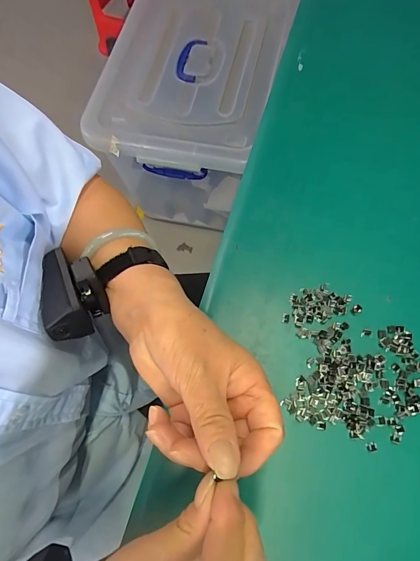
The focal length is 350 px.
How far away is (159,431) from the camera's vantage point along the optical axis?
0.657 feet

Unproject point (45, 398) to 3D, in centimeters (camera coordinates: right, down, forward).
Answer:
(-11.2, 8.1, 23.9)

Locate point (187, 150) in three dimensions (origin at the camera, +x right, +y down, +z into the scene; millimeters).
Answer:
(-50, -308, 848)

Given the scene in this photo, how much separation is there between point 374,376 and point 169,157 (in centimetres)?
71.4

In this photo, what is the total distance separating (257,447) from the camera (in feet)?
0.63

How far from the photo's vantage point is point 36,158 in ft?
0.91

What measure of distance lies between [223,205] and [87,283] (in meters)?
0.88

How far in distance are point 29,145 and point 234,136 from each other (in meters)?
0.64

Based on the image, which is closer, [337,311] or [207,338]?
[207,338]

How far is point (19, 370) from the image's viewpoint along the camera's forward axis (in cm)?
21.9

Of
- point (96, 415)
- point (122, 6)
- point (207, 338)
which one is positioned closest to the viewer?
point (207, 338)

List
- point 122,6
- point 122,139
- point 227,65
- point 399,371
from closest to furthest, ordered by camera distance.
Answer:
point 399,371, point 122,139, point 227,65, point 122,6

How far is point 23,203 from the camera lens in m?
0.26

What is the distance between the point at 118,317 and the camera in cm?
25.6

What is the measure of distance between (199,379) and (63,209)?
0.20 meters

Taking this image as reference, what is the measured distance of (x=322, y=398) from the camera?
0.915ft

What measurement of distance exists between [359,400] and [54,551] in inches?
9.67

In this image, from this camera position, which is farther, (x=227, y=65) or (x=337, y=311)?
(x=227, y=65)

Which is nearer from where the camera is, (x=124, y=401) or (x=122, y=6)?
(x=124, y=401)

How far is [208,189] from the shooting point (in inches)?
42.13

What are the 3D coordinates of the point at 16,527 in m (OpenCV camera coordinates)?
(-0.136, 0.175, 0.244)

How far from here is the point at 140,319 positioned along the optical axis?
0.24 meters

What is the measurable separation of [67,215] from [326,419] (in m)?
0.27
